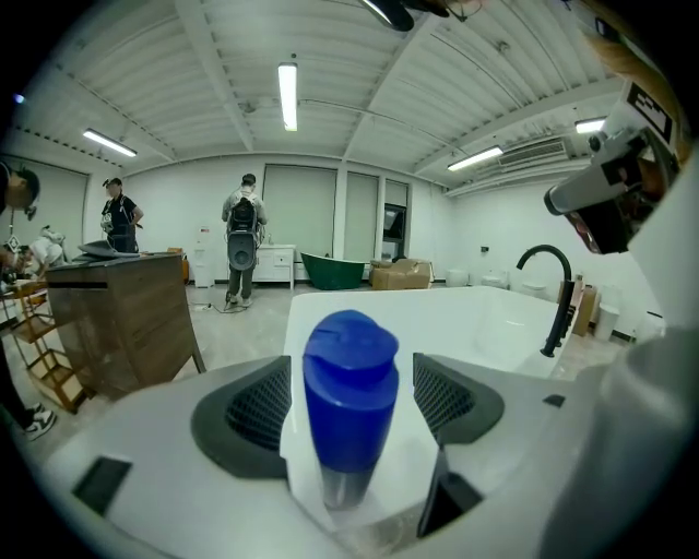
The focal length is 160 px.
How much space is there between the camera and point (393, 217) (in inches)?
153.55

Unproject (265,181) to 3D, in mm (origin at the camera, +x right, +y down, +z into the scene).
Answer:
(-1802, -1967, 2926)

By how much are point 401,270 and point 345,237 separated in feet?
5.067

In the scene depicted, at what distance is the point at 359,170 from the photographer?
131.32 inches

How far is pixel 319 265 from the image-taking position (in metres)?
2.827

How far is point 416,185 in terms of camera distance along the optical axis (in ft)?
12.097

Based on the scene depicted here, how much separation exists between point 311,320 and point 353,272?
2.491 meters

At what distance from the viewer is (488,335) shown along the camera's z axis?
37.05 inches

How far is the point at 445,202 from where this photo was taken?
397.5cm

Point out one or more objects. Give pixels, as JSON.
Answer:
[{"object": "blue cap", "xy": [351, 382]}]

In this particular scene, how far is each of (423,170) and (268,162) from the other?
10.974 feet

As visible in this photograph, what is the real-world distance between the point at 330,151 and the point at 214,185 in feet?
8.157

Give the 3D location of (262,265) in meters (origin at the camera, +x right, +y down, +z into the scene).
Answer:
(-1.583, -0.182, 2.688)

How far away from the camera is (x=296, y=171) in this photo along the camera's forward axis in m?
3.065

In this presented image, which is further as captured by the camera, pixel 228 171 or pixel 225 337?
pixel 228 171

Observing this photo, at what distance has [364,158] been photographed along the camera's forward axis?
10.055 feet

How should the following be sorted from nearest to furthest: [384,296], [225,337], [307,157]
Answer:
[384,296]
[225,337]
[307,157]

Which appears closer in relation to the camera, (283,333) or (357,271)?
(283,333)
